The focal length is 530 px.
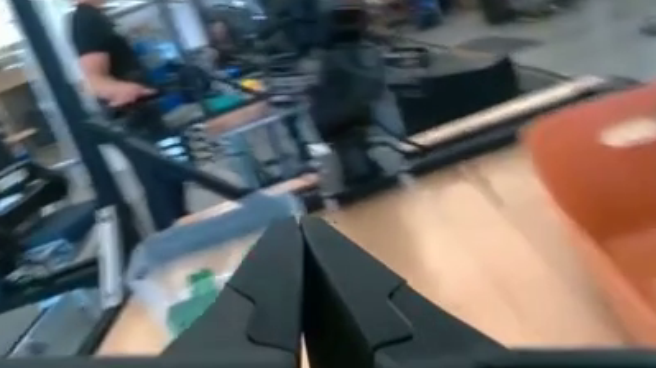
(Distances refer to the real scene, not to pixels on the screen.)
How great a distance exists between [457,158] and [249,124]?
1.29m

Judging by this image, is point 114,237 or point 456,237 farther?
point 114,237

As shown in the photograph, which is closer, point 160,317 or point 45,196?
point 160,317

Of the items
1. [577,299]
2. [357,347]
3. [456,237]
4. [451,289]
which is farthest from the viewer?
[456,237]

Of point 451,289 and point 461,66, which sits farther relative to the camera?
point 461,66

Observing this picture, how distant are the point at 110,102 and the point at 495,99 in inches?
65.77

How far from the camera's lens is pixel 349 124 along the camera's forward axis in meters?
0.71

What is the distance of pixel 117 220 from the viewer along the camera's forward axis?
0.73 meters

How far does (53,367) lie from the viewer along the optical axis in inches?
1.26

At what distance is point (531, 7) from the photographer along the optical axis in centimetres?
574.7

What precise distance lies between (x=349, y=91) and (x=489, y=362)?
558mm

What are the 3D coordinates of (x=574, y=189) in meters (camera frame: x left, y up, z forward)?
(-0.184, -0.003, 0.431)

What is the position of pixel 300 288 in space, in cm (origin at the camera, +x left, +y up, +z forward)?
(0.4, -1.4, 7.4)

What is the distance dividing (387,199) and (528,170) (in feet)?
0.55

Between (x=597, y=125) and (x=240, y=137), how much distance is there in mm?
1653

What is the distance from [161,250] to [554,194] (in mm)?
435

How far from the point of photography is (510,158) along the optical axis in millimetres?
690

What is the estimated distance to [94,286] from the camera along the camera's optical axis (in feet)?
2.48

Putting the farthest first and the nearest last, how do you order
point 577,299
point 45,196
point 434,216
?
1. point 45,196
2. point 434,216
3. point 577,299

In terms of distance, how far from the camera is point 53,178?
0.95 meters

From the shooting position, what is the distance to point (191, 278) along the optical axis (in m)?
0.60

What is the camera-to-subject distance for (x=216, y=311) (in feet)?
0.21

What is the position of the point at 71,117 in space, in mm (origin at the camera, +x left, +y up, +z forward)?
(354, 91, 685)
